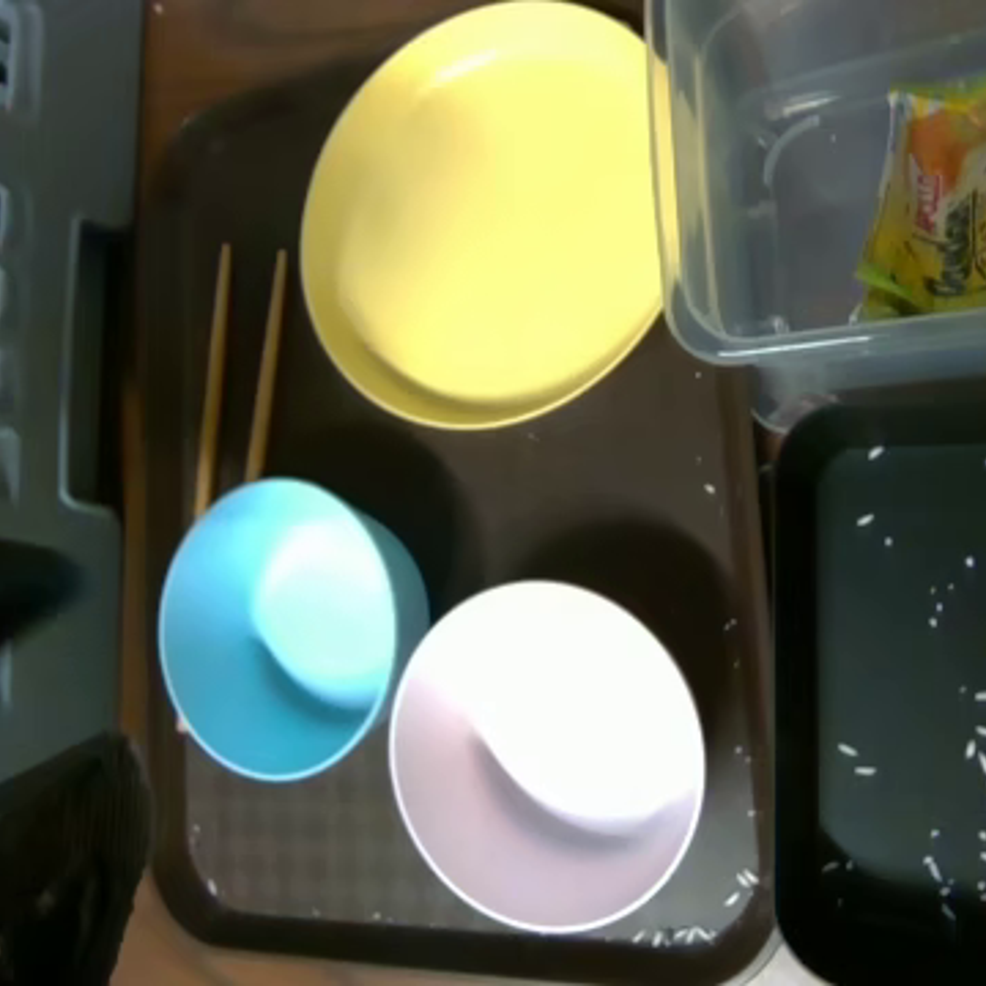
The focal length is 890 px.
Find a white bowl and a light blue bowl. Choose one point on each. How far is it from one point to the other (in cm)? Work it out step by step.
White bowl: pixel (543, 727), depth ≈ 35.5 cm
Light blue bowl: pixel (294, 612), depth ≈ 40.6 cm
Difference across the image ≈ 12.2 cm
Depth difference = 40.6 - 35.5 = 5.1 cm
Total distance = √(difference across the image² + depth difference²) = √(12.2² + 5.1²) = 13.2 cm
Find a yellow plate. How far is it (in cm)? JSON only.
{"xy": [483, 275], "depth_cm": 38.7}
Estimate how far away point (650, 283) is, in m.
0.36
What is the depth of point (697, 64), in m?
0.28
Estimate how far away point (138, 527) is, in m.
0.45
